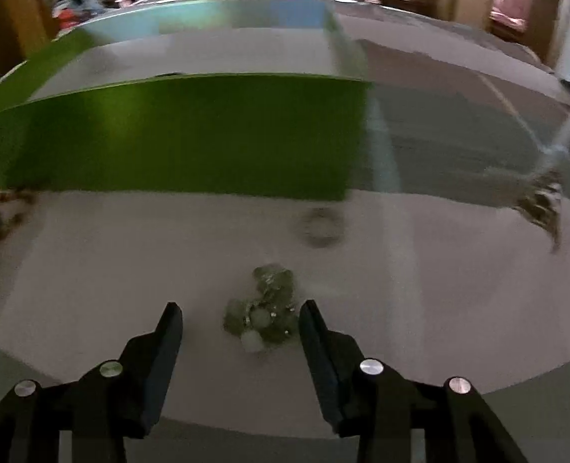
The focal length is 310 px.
farther-by point (177, 40) vs point (231, 163)	10.8 centimetres
farther-by point (440, 68) vs point (304, 88)	20.3 centimetres
farther-by point (86, 198) vs point (73, 374)	6.2 centimetres
point (170, 319) camera depth	10.1 centimetres
